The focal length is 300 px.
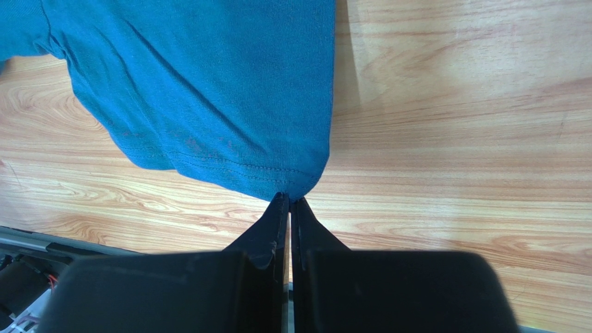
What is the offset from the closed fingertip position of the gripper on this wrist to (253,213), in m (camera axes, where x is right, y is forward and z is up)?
(-0.028, 0.070, -0.018)

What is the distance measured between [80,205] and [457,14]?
0.356 meters

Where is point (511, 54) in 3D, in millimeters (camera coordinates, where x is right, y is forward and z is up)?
(84, 113, 43)

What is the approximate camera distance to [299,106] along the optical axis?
0.505ft

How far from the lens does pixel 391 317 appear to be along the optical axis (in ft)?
0.097

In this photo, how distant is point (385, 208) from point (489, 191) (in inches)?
2.08

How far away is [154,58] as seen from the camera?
0.165 metres

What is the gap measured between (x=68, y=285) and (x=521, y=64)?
149mm

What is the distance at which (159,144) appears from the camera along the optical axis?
0.205 metres

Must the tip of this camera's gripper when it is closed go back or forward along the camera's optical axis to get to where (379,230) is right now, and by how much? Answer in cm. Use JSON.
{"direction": "forward", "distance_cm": 3.8}

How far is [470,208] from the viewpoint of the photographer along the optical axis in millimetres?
157

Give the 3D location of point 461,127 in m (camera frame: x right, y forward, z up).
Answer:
(0.077, 0.135, 0.017)

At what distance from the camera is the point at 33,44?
19.1 cm

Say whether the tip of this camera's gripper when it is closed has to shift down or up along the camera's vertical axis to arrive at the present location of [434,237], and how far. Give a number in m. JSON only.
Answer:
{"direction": "down", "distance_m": 0.025}

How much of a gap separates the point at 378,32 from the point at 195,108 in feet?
0.353

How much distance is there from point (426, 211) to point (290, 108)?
0.095m

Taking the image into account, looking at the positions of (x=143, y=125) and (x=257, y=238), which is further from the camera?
(x=143, y=125)

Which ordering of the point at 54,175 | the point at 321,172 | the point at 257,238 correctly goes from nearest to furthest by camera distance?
the point at 257,238 → the point at 321,172 → the point at 54,175

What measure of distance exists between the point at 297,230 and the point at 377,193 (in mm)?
90

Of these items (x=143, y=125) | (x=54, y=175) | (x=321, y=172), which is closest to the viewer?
(x=321, y=172)

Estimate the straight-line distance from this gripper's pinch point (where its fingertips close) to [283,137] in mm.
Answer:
37

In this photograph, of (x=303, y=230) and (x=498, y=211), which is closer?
(x=303, y=230)

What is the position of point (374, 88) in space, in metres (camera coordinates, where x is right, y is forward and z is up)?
(0.038, 0.138, 0.036)

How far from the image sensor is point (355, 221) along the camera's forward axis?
19.0 centimetres

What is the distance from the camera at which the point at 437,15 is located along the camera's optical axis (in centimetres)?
11.4

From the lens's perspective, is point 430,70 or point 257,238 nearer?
point 257,238

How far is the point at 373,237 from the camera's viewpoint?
19.2 cm
